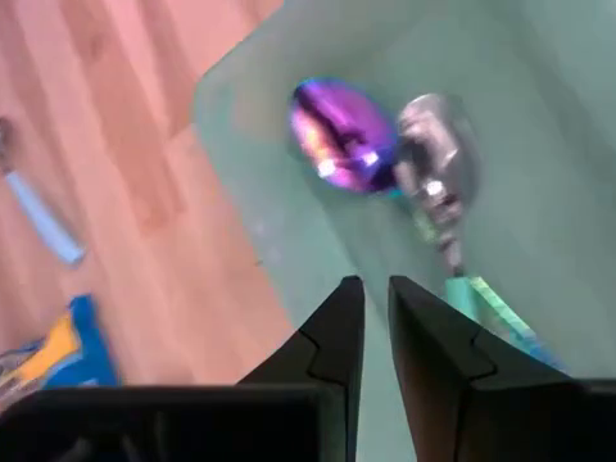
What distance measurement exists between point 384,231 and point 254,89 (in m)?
0.12

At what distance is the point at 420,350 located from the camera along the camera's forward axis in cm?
7.7

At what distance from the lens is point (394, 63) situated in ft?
0.71

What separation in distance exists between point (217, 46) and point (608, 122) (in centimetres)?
22.4

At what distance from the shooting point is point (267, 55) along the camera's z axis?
253 mm

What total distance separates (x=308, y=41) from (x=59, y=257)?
0.805ft

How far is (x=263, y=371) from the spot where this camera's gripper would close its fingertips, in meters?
0.05

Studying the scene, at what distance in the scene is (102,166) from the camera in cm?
31.5

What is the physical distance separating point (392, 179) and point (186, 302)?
0.15 m

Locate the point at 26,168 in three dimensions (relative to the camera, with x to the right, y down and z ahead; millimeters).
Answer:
(-225, -50, 354)

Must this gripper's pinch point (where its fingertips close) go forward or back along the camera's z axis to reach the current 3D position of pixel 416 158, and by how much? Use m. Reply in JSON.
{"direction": "forward", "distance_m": 0.082}

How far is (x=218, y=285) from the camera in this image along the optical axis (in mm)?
265

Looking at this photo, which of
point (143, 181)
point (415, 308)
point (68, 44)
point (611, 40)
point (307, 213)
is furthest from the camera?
point (68, 44)

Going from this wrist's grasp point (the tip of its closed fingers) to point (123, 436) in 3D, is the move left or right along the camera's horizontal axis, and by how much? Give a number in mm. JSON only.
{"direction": "left", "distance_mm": 35}

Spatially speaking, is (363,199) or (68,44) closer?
(363,199)

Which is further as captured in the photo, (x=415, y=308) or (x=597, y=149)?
(x=597, y=149)

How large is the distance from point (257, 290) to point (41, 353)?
0.514 feet

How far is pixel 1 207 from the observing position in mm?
367

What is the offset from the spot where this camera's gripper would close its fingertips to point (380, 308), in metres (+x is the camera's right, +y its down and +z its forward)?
(0.019, 0.023, 0.110)

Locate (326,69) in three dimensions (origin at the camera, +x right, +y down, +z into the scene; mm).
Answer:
(11, -91, 235)

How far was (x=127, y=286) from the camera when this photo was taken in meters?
0.30

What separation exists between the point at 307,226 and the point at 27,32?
303 mm

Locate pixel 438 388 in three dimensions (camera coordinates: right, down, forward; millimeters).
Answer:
(22, 26, 68)

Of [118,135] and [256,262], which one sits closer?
[256,262]

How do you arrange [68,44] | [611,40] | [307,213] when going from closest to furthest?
1. [611,40]
2. [307,213]
3. [68,44]

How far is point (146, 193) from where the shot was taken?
294 mm

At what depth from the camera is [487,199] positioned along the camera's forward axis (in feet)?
0.64
